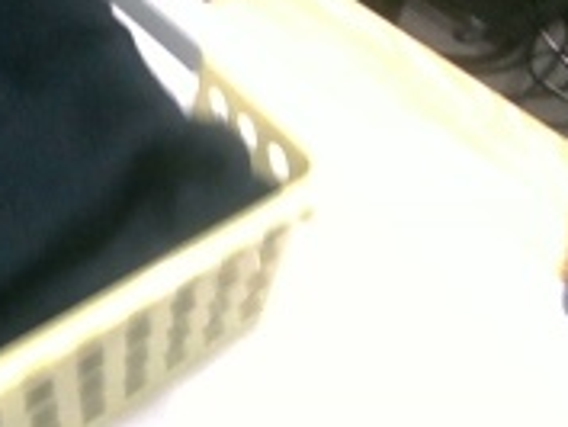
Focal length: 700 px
Query: For my depth test, please say which of the spot at (251, 354) and the spot at (174, 319) is the farther object.
Result: spot at (251, 354)
Query: Checking: how far is the spot at (251, 354) from the basket wall seen at (139, 338) (cm)? Leave out the unit.
Result: 6.8
Query: Which is at a greater distance from the camera, the basket wall seen at (139, 338) or the spot at (463, 101)?
Result: spot at (463, 101)
Query: What depth would a depth sensor at the camera report for the spot at (357, 229) (cm)? Leave out the unit.
Result: 29.0
Query: Along the viewing direction, how far away is the spot at (206, 43) (cm)? Leave out the unit.
Result: 22.8
